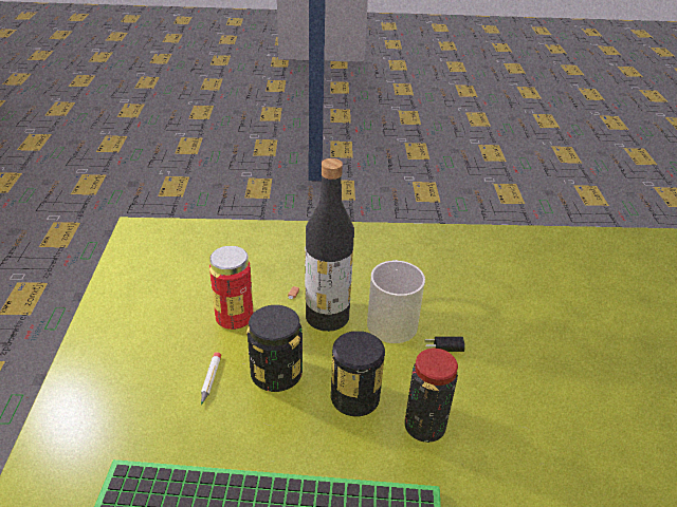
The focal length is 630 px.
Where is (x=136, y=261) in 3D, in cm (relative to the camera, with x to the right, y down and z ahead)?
(-38.0, 1.5, 118.4)

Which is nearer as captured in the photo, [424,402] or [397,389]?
[424,402]

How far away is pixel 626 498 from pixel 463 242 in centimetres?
57.1

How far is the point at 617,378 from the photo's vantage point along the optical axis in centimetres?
99.2

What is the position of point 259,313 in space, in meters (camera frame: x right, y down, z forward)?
(-0.115, 0.088, 0.918)

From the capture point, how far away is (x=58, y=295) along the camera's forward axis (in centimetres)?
228.6

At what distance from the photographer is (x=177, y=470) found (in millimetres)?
821

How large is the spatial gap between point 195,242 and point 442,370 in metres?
0.62

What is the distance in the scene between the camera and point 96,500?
79.0 centimetres

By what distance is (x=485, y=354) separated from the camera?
1024 millimetres

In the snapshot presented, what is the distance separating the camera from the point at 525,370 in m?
1.00

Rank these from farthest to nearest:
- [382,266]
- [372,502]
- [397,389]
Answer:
[382,266] → [397,389] → [372,502]

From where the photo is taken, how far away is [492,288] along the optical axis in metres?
1.15

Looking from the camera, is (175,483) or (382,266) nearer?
(175,483)

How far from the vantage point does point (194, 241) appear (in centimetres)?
123.8

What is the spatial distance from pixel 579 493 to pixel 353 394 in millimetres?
325

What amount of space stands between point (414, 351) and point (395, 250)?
0.27 metres

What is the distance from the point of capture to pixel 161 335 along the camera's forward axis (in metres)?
1.03

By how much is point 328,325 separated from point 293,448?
23.4 cm

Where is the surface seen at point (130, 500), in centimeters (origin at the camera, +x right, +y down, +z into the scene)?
(-26.1, 31.0, 78.6)

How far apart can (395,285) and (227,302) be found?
11.11 inches

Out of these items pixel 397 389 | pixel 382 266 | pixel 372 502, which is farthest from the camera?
pixel 382 266

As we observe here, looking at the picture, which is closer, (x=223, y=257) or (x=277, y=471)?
(x=277, y=471)
